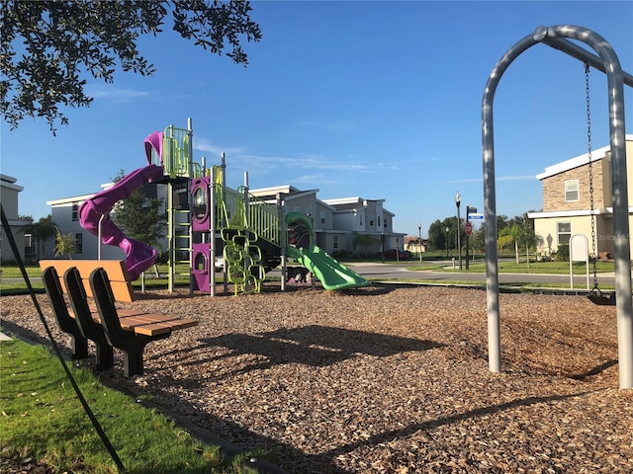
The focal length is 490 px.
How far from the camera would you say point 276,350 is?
241 inches

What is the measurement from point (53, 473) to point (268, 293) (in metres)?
11.5

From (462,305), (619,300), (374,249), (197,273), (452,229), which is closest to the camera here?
(619,300)

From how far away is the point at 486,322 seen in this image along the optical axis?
25.9 ft

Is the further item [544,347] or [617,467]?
[544,347]

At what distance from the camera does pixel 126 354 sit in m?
4.98

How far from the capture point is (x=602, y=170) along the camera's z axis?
104 feet

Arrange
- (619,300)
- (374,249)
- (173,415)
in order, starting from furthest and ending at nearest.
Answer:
1. (374,249)
2. (619,300)
3. (173,415)

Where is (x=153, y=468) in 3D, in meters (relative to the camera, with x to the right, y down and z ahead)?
(-0.95, 1.35, 2.87)

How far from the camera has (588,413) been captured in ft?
12.4

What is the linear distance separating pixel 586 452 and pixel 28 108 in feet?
15.5

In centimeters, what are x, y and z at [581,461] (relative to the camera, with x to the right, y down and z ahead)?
(159, 135, 296)

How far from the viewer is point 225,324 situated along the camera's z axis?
8125 millimetres

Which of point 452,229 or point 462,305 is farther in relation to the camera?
point 452,229

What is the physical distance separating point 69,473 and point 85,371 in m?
2.22

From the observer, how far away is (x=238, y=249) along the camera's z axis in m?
14.5

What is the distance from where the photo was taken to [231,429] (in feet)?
12.0

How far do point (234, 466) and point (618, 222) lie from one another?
3934 millimetres

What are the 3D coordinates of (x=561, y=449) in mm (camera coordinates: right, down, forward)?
(1548, 1348, 3119)

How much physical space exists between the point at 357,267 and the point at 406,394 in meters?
34.1

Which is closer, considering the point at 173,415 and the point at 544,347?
the point at 173,415

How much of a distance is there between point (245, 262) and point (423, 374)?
10.2 meters

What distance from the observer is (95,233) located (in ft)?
45.0
